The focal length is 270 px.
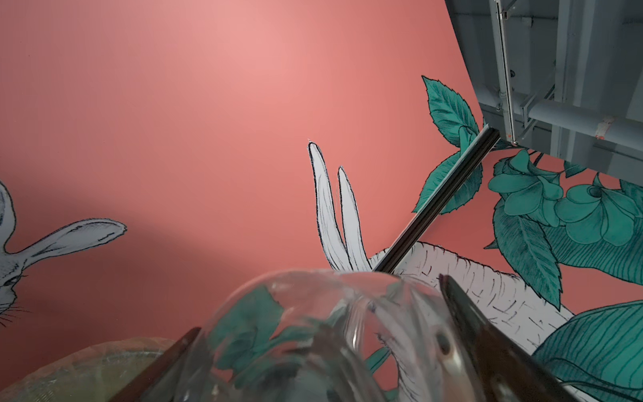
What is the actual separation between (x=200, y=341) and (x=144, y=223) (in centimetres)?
39.4

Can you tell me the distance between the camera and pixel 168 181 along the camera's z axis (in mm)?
412

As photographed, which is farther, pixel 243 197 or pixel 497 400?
pixel 243 197

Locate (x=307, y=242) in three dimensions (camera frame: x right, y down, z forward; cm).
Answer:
(-2.8, 8.5, 62.1)

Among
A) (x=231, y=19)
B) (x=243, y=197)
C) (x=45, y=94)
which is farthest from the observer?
(x=243, y=197)

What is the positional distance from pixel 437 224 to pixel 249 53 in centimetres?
64.8

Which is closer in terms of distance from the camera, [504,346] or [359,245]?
[504,346]

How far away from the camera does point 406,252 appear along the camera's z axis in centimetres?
78.9

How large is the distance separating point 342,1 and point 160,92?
30.6 centimetres

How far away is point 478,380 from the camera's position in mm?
91

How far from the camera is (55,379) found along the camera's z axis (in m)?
0.21

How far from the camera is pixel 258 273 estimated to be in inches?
23.05

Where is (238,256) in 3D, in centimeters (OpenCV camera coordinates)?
(-15.9, 9.8, 54.0)

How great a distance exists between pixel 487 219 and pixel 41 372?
809mm

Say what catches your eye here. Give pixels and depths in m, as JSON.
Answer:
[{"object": "grey beamed ceiling", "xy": [627, 38], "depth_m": 2.105}]

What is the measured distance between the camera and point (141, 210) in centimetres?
41.1

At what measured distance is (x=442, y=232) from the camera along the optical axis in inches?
29.71

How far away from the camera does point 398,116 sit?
595mm
